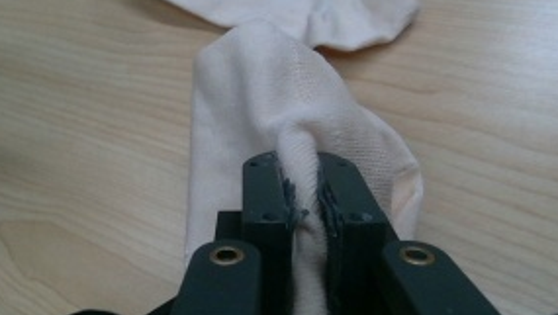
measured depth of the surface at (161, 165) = 18 cm
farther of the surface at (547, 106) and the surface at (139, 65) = the surface at (139, 65)
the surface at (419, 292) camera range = 6 cm
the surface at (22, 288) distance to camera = 15 cm
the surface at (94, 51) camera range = 24 cm
